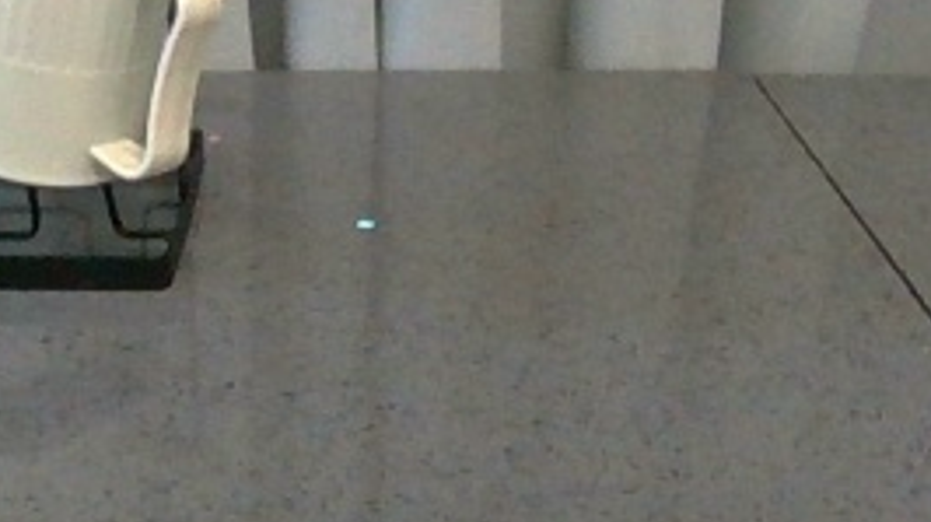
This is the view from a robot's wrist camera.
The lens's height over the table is 229 mm.
